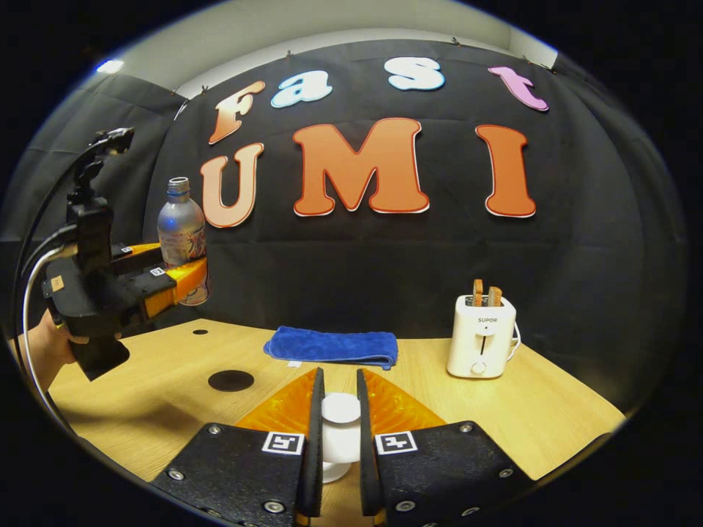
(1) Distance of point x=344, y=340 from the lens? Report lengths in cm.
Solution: From the viewpoint of this photo, point x=344, y=340 is 60.8 cm away.
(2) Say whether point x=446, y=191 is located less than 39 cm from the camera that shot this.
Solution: nope
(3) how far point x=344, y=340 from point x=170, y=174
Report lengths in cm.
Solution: The distance separating point x=344, y=340 and point x=170, y=174 is roughly 107.5 cm.
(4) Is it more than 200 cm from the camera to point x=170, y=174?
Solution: nope
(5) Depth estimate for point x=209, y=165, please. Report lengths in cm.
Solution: The depth at point x=209, y=165 is 69.0 cm.
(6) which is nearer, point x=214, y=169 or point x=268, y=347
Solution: Of point x=214, y=169 and point x=268, y=347, the camera is closer to point x=268, y=347.
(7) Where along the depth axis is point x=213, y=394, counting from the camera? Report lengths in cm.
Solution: From where the picture was taken, point x=213, y=394 is about 31.6 cm away.
